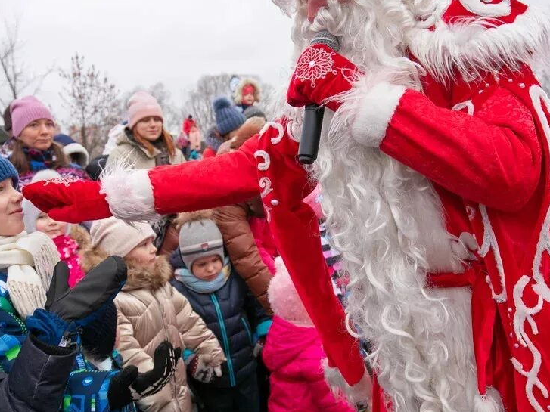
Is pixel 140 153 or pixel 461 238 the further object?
pixel 140 153

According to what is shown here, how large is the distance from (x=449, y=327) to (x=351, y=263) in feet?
1.02

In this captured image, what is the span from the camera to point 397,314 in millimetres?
1597

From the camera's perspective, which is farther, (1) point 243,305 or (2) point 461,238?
(1) point 243,305

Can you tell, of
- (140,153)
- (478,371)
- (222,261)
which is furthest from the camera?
(140,153)

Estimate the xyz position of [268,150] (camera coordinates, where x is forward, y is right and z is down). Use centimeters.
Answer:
(186, -2, -18)

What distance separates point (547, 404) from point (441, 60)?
2.98ft

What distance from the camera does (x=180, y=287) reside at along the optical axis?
3600 millimetres

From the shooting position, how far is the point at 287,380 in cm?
313

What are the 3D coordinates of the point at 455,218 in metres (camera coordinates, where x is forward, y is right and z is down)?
(1.60, 0.49, 0.03)

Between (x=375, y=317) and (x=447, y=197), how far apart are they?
39cm

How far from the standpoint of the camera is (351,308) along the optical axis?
1767 mm

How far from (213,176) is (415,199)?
63 cm

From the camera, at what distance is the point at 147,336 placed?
309cm

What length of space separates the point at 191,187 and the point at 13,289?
779 mm

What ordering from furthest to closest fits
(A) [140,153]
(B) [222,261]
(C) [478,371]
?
(A) [140,153] → (B) [222,261] → (C) [478,371]

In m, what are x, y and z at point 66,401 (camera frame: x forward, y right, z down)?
(1.96, -0.67, 0.62)

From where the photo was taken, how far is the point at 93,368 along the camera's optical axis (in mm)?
2382

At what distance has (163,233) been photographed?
4066 mm

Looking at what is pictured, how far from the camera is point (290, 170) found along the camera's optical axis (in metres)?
1.86

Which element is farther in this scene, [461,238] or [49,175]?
[49,175]

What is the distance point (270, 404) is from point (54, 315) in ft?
5.30

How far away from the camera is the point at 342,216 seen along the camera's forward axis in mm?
1674
